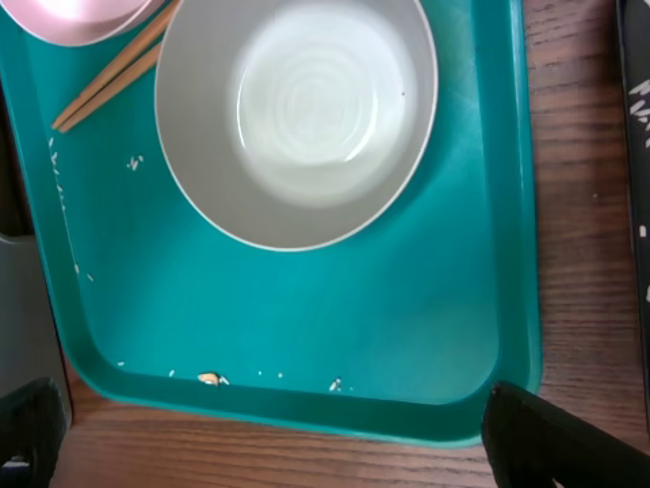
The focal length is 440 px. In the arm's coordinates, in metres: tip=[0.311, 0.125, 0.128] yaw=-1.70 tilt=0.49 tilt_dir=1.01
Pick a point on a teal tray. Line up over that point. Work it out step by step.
Teal tray: at (397, 311)
Going straight down, the gripper lands at: (392, 259)
Error right in the image: about 0.004 m
Error up in the image: about -0.026 m
Image right, in the arm's axes = (cos(yaw), sin(yaw)) = (cos(-1.70), sin(-1.70)) = (-0.129, -0.992)
Image up, in the arm's axes = (-sin(yaw), cos(yaw)) = (0.992, -0.129)
Move = error right * image right + error up * image up = 0.004 * (-0.129, -0.992) + (-0.026) * (0.992, -0.129) = (-0.026, -0.001) m
New position = tip + move = (0.311, 0.125) + (-0.026, -0.001) = (0.285, 0.124) m
Length of the move = sqrt((-0.026)^2 + (-0.001)^2) = 0.026 m
Lined up before the move (within 0.02 m)? 0.026 >= 0.02, so no
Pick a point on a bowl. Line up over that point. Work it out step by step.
Bowl: at (297, 86)
Going straight down, the gripper lands at: (392, 259)
Error right in the image: about -0.051 m
Error up in the image: about 0.080 m
Image right, in the arm's axes = (cos(yaw), sin(yaw)) = (cos(-1.70), sin(-1.70)) = (-0.129, -0.992)
Image up, in the arm's axes = (-sin(yaw), cos(yaw)) = (0.992, -0.129)
Move = error right * image right + error up * image up = -0.051 * (-0.129, -0.992) + 0.080 * (0.992, -0.129) = (0.086, 0.040) m
New position = tip + move = (0.311, 0.125) + (0.086, 0.040) = (0.397, 0.165) m
Length of the move = sqrt(0.086^2 + 0.040^2) = 0.095 m
Lined up before the move (within 0.02 m)? 0.095 >= 0.02, so no
